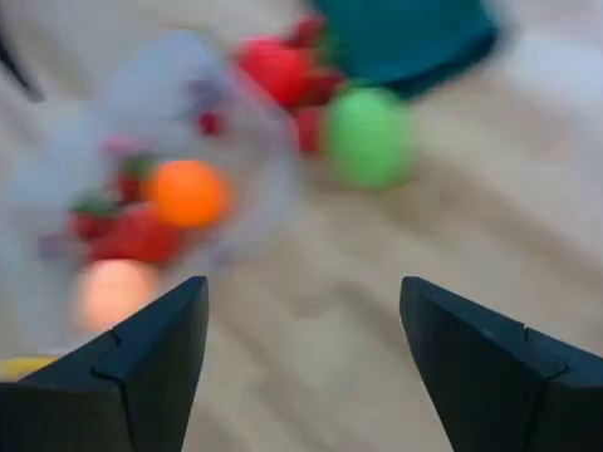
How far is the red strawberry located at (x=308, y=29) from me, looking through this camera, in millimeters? 310 mm
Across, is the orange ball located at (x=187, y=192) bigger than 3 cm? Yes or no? yes
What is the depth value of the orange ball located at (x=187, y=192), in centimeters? 27.6 cm
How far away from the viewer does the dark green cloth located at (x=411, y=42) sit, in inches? 11.9 in
